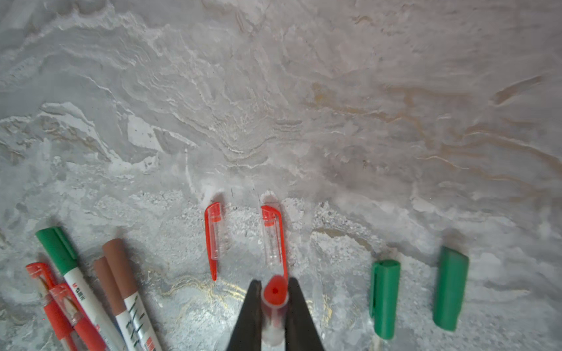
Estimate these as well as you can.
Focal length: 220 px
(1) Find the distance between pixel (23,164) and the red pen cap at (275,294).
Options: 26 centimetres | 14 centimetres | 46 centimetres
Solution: 26 centimetres
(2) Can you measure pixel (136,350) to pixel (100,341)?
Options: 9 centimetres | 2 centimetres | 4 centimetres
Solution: 4 centimetres
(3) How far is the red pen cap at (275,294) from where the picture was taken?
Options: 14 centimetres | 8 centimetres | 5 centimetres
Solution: 8 centimetres
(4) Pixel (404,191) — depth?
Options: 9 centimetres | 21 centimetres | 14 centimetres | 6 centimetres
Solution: 14 centimetres
